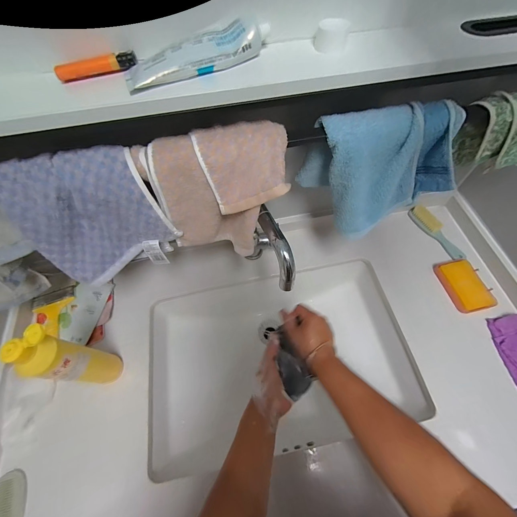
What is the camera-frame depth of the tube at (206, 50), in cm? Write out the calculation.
Edges: (125, 80), (269, 27)
Actual size across the line of sight ≈ 15.9 cm
Apparent size = √((269 − 125)² + (80 − 27)²) = 153 px
Focal length ≈ 260 px
Distance = focal length × actual size ÷ apparent size = 260 × 15.9 ÷ 153 = 27.0 cm
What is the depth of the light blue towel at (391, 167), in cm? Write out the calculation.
Edges: (295, 177), (454, 176)
Actual size across the line of sight ≈ 23.8 cm
Apparent size = √((454 − 295)² + (177 − 176)²) = 159 px
Distance = focal length × actual size ÷ apparent size = 260 × 23.8 ÷ 159 = 38.9 cm
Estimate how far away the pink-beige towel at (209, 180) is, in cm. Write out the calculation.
Edges: (130, 154), (285, 154)
Actual size across the line of sight ≈ 21.7 cm
Apparent size = 285 − 130 = 155 px
Distance = focal length × actual size ÷ apparent size = 260 × 21.7 ÷ 155 = 36.4 cm
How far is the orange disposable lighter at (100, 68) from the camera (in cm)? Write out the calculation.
Edges: (56, 74), (137, 58)
Actual size across the line of sight ≈ 8.7 cm
Apparent size = √((137 − 56)² + (74 − 58)²) = 83 px
Distance = focal length × actual size ÷ apparent size = 260 × 8.7 ÷ 83 = 27.3 cm
